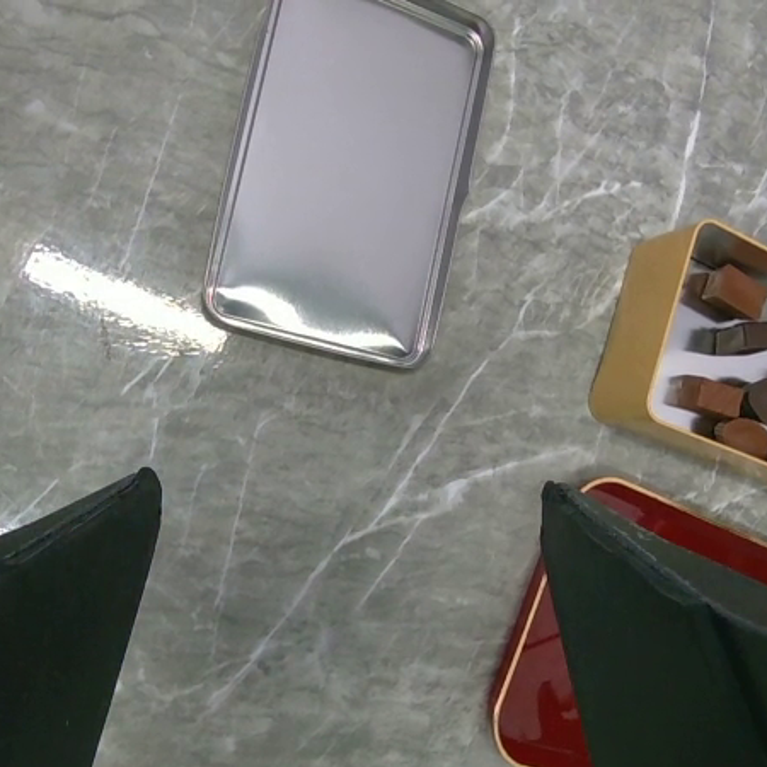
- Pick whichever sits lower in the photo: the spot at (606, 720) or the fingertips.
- The spot at (606, 720).
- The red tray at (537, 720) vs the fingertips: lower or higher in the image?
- Lower.
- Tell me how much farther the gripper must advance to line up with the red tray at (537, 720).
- 0.026 meters.
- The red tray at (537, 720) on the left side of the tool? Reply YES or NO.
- NO.
